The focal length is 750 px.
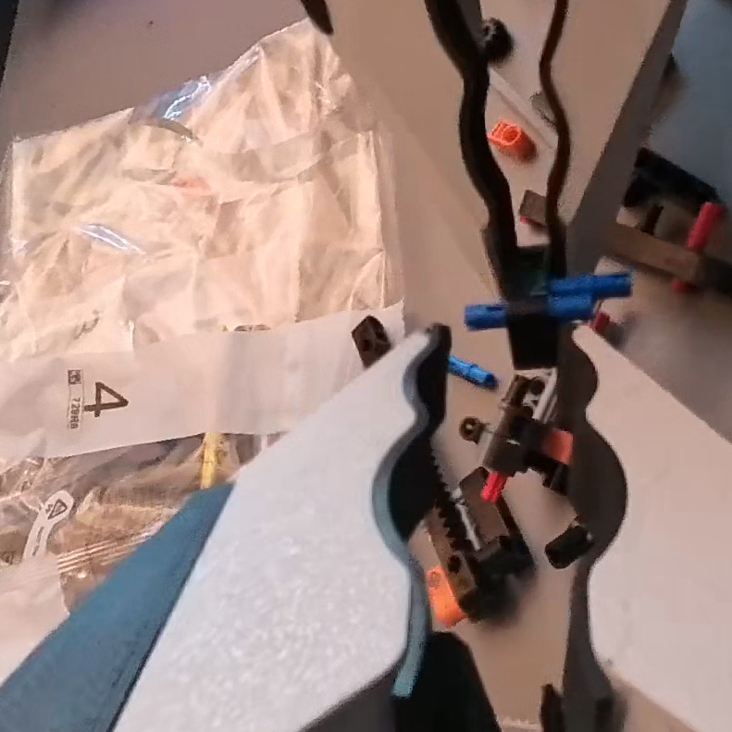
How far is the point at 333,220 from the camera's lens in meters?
0.283

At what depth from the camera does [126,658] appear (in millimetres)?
76

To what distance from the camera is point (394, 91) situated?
0.141 metres

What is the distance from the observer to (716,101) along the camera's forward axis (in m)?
0.198

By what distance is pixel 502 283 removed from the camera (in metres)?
0.152

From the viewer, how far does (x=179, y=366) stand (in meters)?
0.291

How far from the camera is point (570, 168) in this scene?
0.449ft

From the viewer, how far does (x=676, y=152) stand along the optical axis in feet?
0.662

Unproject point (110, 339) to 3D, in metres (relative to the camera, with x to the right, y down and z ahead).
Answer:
(-0.096, -0.009, 0.318)

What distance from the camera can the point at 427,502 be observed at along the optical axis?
0.357 feet
